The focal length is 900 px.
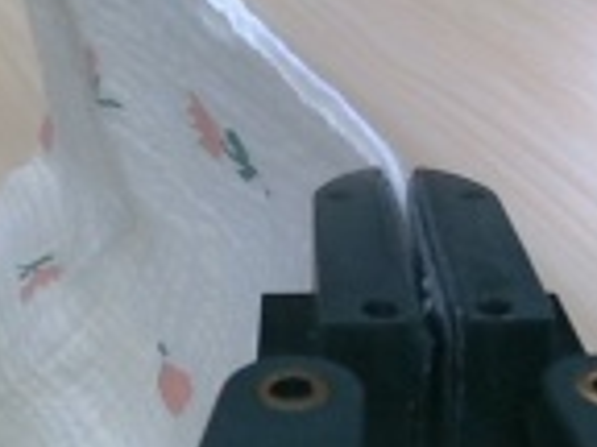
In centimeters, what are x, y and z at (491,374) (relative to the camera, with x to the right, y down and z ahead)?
(1.7, 1.3, 7.8)

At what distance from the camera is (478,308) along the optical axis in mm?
81

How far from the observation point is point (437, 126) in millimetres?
435

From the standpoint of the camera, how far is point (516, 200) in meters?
0.394

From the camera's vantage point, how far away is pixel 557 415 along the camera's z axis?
67 mm

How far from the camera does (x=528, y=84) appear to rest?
1.485 feet

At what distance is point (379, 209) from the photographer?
0.096 meters

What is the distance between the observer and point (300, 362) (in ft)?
0.237

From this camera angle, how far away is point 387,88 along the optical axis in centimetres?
46.1

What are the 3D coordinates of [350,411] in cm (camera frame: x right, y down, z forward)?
(0.4, 1.4, 6.6)

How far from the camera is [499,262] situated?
0.087 metres
